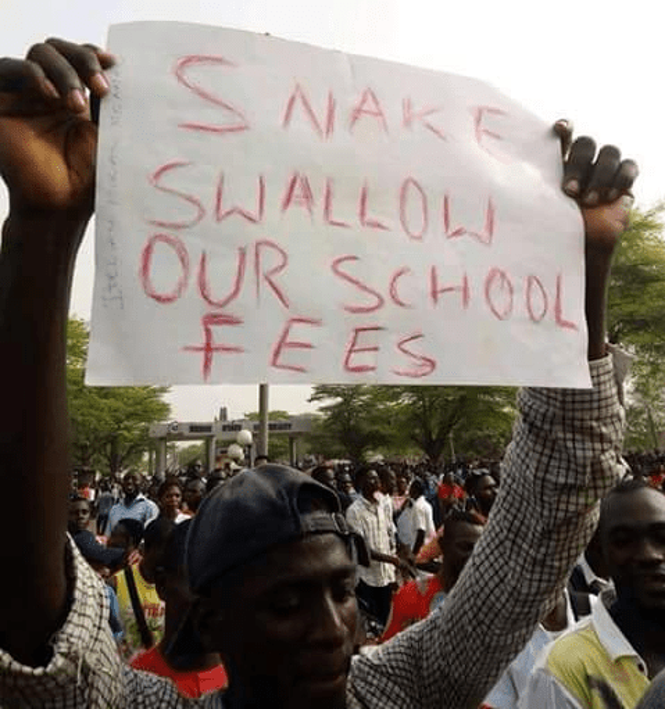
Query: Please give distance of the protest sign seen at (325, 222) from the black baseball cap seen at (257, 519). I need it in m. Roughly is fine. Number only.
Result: 0.4
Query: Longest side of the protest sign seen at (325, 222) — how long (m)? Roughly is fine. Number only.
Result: 0.7
